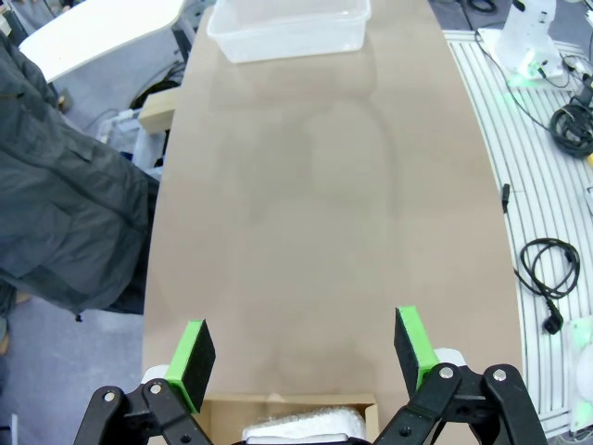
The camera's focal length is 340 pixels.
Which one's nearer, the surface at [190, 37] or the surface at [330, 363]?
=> The surface at [330, 363]
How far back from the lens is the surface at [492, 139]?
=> About 66.8cm
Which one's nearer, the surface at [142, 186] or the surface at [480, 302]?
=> The surface at [480, 302]
